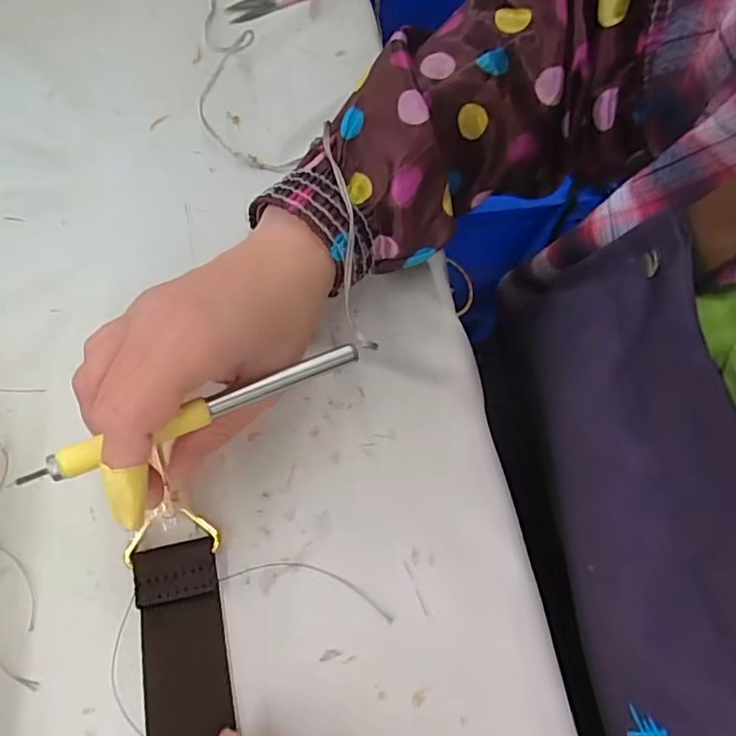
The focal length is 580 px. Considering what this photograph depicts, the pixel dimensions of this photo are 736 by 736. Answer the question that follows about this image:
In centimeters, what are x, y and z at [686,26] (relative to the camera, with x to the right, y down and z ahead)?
(12.9, -14.1, 24.6)

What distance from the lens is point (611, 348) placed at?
0.870 ft

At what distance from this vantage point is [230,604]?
0.25m

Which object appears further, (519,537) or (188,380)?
(519,537)

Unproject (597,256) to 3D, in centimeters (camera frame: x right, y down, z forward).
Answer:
(10.3, -5.2, 27.7)

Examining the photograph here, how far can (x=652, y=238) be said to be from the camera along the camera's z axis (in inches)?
10.02

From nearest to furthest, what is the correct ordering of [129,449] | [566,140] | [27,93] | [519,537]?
[129,449] → [519,537] → [566,140] → [27,93]

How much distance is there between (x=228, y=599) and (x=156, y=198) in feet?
0.77

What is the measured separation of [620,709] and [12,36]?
1.836 ft

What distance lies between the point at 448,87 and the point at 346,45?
0.511ft

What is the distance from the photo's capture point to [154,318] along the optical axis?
0.695ft

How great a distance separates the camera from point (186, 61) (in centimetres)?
38.8

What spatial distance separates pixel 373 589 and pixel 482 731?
0.06 m

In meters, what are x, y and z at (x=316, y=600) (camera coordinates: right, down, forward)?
(-0.024, 0.100, 0.254)

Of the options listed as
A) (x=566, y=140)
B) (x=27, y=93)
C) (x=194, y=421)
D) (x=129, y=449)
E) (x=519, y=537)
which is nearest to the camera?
(x=129, y=449)

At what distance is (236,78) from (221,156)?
0.07 metres

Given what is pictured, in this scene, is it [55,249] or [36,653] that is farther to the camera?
[55,249]

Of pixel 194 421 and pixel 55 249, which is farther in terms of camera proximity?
pixel 55 249

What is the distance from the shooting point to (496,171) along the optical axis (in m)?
0.30

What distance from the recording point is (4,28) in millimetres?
410

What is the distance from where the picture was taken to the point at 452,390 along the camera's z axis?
292 mm

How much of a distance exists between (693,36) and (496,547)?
8.99 inches

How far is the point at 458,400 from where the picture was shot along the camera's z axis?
0.29 metres
